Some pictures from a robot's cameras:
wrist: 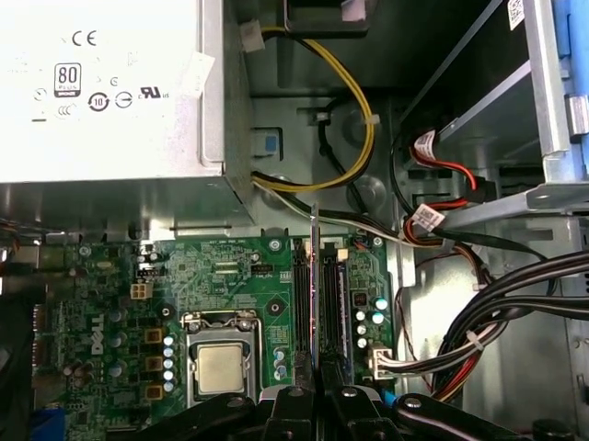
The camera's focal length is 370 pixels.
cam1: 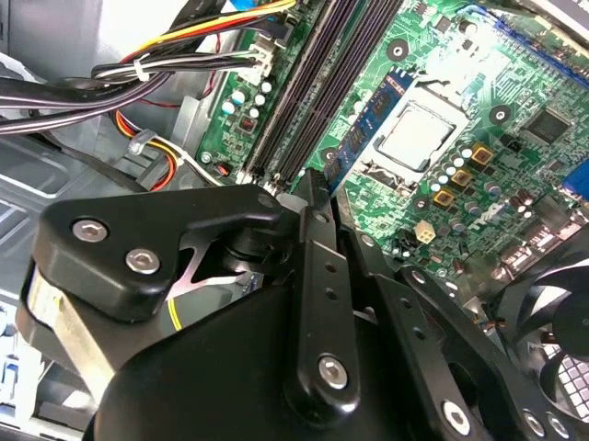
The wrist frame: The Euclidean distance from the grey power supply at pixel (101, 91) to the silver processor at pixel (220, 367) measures nineteen centimetres.
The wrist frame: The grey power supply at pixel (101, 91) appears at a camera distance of twelve centimetres.
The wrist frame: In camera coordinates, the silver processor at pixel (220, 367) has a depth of twenty-four centimetres.
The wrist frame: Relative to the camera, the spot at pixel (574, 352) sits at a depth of twenty-seven centimetres.
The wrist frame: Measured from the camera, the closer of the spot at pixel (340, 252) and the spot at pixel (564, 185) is the spot at pixel (564, 185).
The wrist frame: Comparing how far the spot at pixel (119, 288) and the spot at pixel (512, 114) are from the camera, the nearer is the spot at pixel (512, 114).
